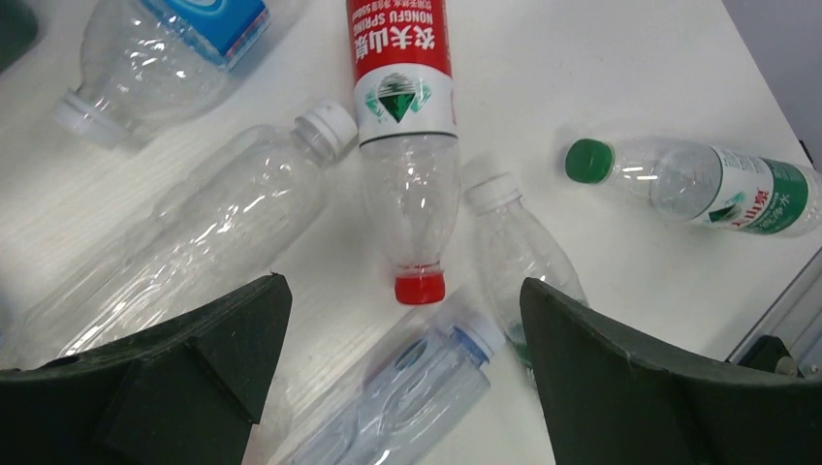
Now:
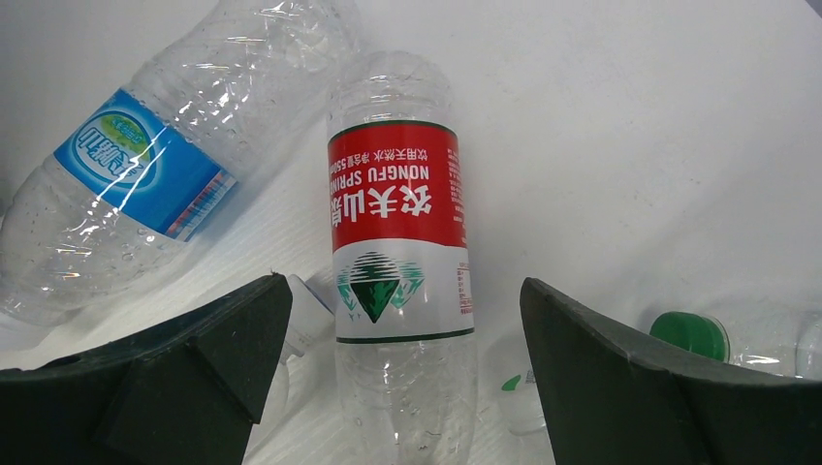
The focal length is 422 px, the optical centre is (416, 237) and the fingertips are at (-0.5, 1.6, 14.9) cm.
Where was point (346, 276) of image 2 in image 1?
[374, 93]
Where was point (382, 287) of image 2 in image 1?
[403, 98]
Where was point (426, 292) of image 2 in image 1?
[433, 103]
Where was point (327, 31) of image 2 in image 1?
out of view
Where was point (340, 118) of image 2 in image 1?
out of view
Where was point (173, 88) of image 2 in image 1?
out of view
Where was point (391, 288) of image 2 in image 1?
[410, 98]
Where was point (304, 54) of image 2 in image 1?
out of view
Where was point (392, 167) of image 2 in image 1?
[407, 11]
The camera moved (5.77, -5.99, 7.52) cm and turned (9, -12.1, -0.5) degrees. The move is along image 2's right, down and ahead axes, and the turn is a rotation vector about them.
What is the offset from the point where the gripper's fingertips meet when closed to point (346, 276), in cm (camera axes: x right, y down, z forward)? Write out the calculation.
Same point in image 1: (374, 93)
Lens distortion: small
Corrected for the turn = (374, 93) rotated by (-9, 12.1, 0.5) degrees = (464, 164)
Parallax in x = 464 - 346 = 118 px
Pixels from centre = 464 - 416 = 48 px
Depth = (focal length * move right - pixels from centre * move ahead) / parallax = (422 * 5.77 - 48 * 7.52) / 118 = (2434.94 - 360.96) / 118 = 2073.98 / 118 = 17.6 cm
Right of the camera = (x - centre x) * depth / focal length = (346 - 416) * 17.6 / 422 = -2.9 cm
Down from the camera = (y - centre y) * depth / focal length = (276 - 237) * 17.6 / 422 = 1.6 cm
Offset = (right, down, depth) - fingertips = (-2.9, 1.6, 17.6) - (-0.5, 1.6, 14.9) = (-2.4, 0.0, 2.7) cm
Is that point where the fingertips would close? no
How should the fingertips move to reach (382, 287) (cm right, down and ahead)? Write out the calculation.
Same point in image 1: (403, 98)
Lens distortion: small
Corrected for the turn = (403, 98) rotated by (-9, 12.1, 0.5) degrees = (493, 167)
Parallax in y = 167 - 287 = -120 px
Pixels from centre = 167 - 237 = -70 px
Depth = (focal length * move down - pixels from centre * move ahead) / parallax = (422 * (-5.99) - (-70) * 7.52) / (-120) = (-2527.78 - (-526.4)) / (-120) = -2001.38 / (-120) = 16.7 cm
Right of the camera = (x - centre x) * depth / focal length = (382 - 416) * 16.7 / 422 = -1.3 cm
Down from the camera = (y - centre y) * depth / focal length = (287 - 237) * 16.7 / 422 = 2.0 cm
Offset = (right, down, depth) - fingertips = (-1.3, 2.0, 16.7) - (-0.5, 1.6, 14.9) = (-0.8, 0.4, 1.8) cm
Is that point where the fingertips would close? maybe
